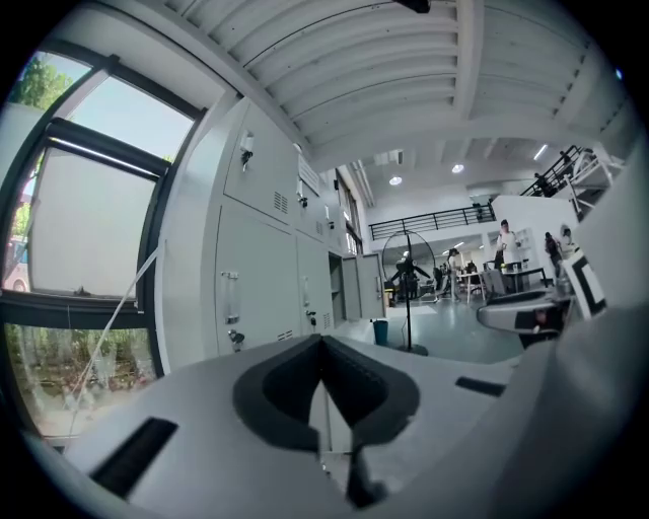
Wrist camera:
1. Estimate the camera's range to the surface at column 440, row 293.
4.02 meters
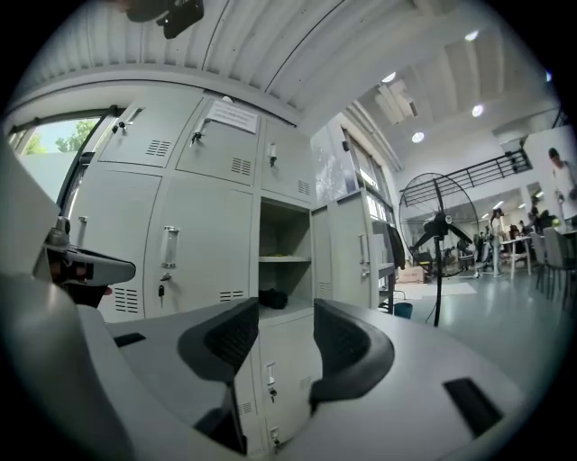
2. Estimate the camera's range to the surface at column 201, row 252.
0.33 meters
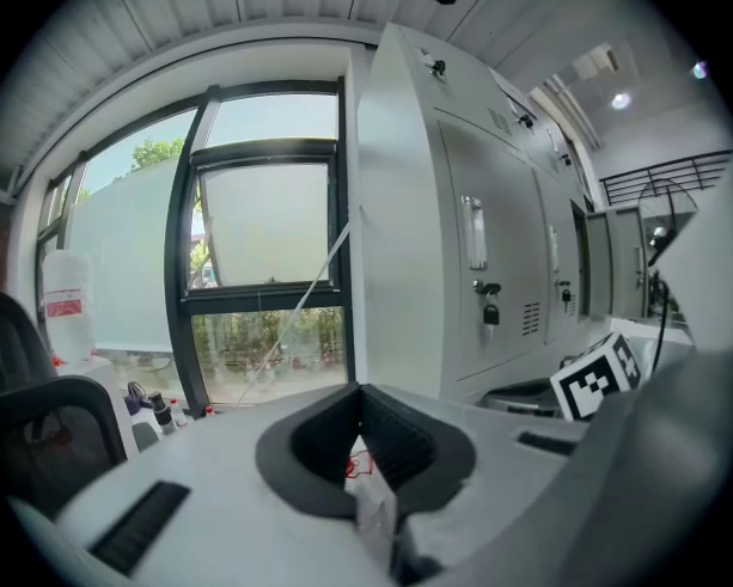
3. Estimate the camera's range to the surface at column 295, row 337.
0.90 meters
